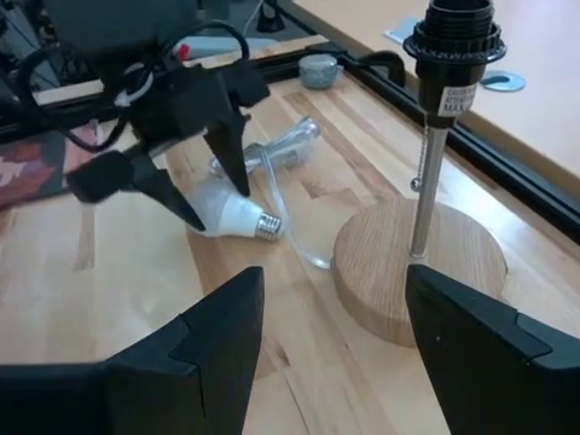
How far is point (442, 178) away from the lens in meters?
0.438

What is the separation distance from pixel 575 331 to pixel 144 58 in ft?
1.242

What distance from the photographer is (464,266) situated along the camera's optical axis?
0.304m

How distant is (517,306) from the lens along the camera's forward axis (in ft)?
1.009

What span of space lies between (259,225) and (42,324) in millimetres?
196

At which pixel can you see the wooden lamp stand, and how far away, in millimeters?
[380,264], 312 millimeters

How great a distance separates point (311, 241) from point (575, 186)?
0.292m

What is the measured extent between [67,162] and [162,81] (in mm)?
269

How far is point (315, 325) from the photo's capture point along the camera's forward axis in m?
0.310

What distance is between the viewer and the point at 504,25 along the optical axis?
758mm

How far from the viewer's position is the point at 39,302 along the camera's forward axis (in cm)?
35.5

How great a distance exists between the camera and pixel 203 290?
34.8 centimetres

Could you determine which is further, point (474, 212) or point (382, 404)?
point (474, 212)

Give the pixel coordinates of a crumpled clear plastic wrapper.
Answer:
(286, 144)

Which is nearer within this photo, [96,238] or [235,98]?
[235,98]

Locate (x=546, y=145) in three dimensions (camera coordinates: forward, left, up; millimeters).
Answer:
(452, -304, 85)

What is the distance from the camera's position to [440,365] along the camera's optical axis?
0.088 meters

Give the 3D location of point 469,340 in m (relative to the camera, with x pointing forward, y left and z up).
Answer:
(0.076, -0.035, -0.024)

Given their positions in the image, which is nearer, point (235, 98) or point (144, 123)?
point (144, 123)

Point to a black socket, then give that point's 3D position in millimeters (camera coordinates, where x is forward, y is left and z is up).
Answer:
(454,44), at (190, -81, 85)
